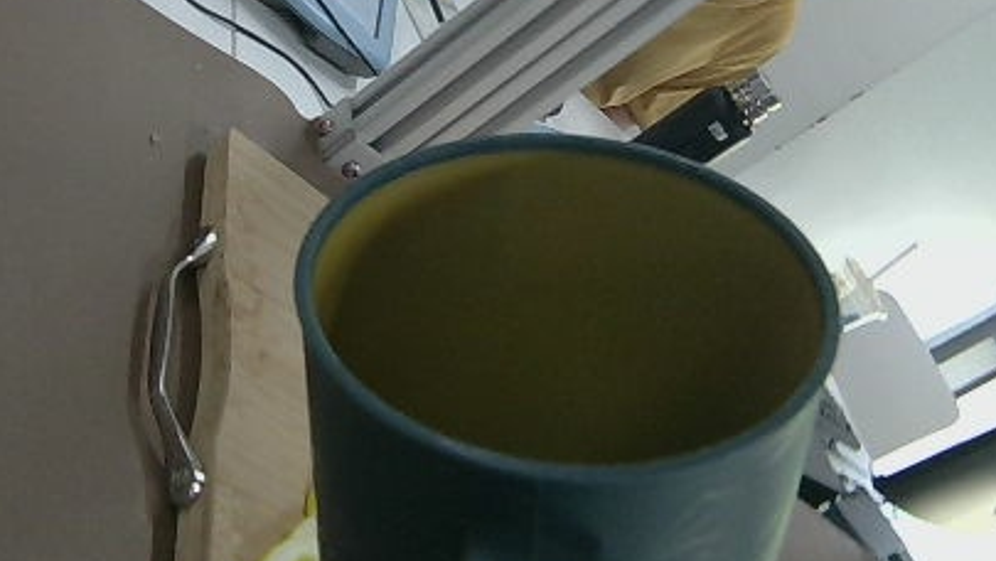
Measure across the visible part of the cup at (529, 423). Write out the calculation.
True span ≈ 6.8 cm
Edges: (311, 423), (812, 423)
Span in the image = 812 - 311 = 501 px
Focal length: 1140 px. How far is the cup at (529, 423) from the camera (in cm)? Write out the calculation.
Depth = focal length * true span / span in the image = 1140 * 6.8 / 501 = 15.5 cm
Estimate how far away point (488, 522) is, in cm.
14.1
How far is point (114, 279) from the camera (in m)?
0.417
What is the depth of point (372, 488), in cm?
15.2
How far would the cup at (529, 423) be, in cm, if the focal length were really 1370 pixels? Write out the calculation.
Depth = focal length * true span / span in the image = 1370 * 6.8 / 501 = 18.6 cm
